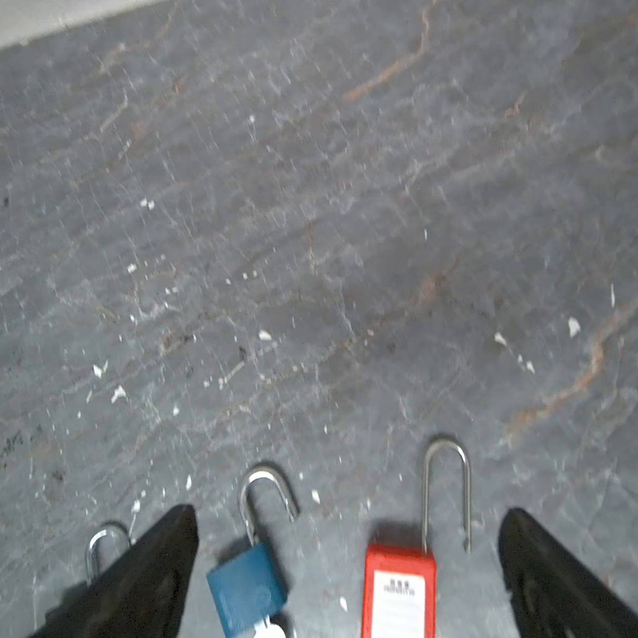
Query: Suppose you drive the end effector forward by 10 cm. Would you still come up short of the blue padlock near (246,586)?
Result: Nope.
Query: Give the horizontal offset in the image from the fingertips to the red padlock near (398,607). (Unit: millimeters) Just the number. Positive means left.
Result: -27
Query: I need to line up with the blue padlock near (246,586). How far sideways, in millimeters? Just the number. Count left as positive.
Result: +57
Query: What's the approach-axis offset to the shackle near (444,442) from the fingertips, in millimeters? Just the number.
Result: 102
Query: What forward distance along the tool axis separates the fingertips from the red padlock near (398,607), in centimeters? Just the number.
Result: 4.2
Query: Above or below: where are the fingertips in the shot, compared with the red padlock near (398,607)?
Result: Above.
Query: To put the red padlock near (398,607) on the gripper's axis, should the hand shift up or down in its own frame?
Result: down
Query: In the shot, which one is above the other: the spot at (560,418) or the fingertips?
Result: The spot at (560,418).
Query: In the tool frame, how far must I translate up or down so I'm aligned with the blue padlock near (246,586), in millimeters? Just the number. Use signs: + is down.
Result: +132
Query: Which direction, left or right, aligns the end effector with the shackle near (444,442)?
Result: right
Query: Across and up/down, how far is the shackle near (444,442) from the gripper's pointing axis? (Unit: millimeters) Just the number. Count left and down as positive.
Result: [-60, +75]
